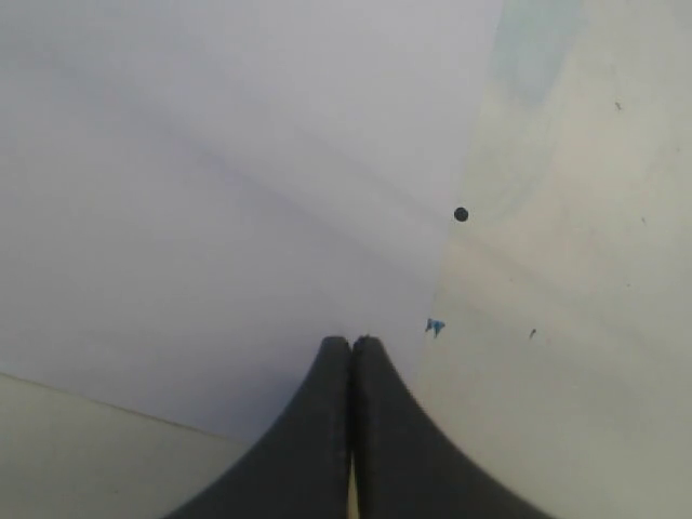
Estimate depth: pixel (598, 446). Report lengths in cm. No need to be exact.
13 cm
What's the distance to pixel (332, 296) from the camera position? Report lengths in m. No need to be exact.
0.13 m
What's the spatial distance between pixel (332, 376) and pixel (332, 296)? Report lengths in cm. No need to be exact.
3 cm
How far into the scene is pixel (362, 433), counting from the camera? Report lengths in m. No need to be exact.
0.08 m
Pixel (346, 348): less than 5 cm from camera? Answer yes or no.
No
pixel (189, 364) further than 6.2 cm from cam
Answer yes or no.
Yes
